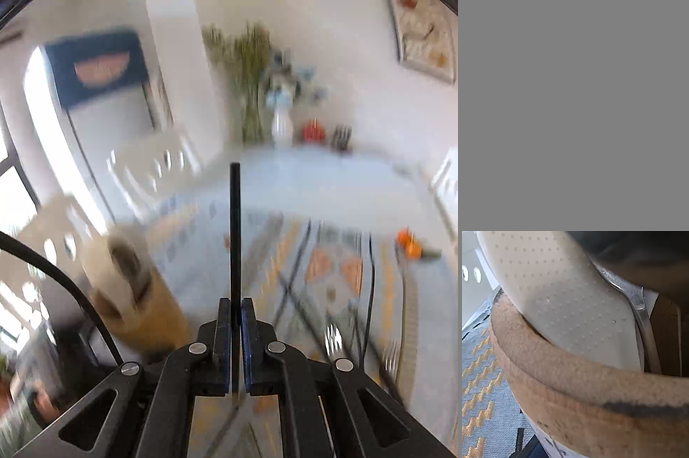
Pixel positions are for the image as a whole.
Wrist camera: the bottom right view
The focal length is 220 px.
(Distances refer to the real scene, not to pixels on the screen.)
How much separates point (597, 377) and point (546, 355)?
0.036 feet

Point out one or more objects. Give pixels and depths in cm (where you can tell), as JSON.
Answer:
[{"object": "patterned worktop", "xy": [474, 379], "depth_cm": 22.4}, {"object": "metal spoon", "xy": [642, 307]}, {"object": "white rice paddle", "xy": [546, 272]}]

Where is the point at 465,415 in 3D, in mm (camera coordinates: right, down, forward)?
(-110, 61, 184)

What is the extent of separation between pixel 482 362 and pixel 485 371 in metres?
0.019

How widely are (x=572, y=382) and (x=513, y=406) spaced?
167 millimetres

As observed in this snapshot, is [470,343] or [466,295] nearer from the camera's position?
[470,343]

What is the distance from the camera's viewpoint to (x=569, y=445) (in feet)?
0.134

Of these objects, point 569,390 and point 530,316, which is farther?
point 530,316

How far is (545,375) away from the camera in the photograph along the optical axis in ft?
0.121

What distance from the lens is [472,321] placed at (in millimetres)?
356

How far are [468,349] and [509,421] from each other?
5.70 inches

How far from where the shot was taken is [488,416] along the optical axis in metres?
0.180

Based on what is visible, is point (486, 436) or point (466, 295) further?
point (466, 295)

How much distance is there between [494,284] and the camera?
2.243 ft

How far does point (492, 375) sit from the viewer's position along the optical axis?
22.5 centimetres

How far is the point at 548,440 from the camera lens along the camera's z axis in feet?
0.159

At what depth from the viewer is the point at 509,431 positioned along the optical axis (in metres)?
0.163

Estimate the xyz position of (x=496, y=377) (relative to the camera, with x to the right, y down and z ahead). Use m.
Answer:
(-0.086, 0.032, 0.221)
